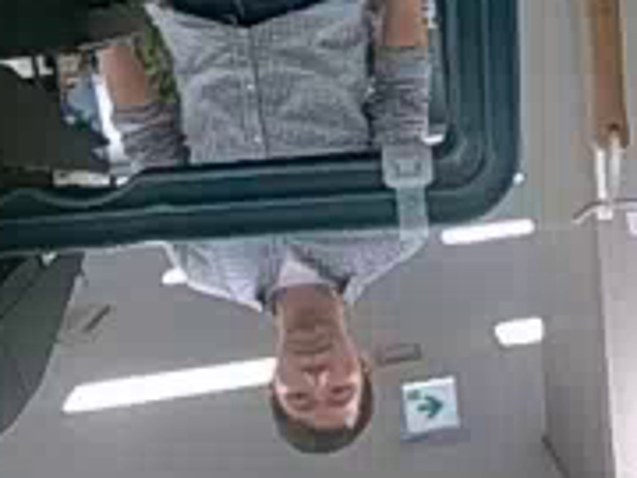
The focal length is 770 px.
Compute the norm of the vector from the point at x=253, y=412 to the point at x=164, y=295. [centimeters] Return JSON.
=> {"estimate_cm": 89.5}
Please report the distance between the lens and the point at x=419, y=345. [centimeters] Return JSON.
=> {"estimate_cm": 347.9}
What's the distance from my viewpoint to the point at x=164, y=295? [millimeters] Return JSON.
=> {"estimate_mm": 4101}
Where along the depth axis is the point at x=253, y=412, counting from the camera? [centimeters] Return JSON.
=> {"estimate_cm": 353.9}
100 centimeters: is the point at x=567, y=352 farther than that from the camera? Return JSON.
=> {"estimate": true}
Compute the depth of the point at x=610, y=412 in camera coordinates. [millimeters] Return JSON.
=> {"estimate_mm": 2315}
